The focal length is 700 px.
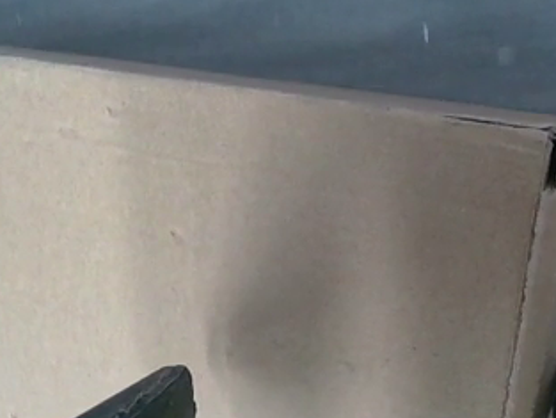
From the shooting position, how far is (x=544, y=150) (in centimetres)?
10.8

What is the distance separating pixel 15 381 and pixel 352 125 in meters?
0.14

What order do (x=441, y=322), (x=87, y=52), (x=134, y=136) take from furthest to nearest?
(x=87, y=52) → (x=134, y=136) → (x=441, y=322)

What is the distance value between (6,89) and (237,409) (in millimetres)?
93

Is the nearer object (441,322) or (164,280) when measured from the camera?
(441,322)

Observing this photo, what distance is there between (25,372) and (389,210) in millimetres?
127

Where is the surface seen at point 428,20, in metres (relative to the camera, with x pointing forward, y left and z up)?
(0.178, -0.038, 0.047)

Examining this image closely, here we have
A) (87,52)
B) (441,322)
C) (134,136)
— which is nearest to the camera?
(441,322)

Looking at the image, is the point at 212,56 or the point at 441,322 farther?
the point at 212,56

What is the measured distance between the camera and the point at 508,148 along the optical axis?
11.1 cm

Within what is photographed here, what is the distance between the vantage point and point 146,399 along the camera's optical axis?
12.4cm

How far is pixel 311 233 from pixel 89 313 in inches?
2.85

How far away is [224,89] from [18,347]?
0.11 m

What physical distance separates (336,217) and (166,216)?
0.143 ft

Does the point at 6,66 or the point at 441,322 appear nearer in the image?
the point at 441,322

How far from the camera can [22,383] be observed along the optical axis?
205 millimetres

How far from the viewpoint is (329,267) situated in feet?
0.45

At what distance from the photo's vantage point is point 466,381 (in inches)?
4.85

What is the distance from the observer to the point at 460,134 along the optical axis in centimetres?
11.5

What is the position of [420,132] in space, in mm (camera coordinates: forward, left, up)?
(119, -24, 13)

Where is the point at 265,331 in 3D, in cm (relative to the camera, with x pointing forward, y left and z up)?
(14.9, 0.2, -2.6)

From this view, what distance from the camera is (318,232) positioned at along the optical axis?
0.446ft

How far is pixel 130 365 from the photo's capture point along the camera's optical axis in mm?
176
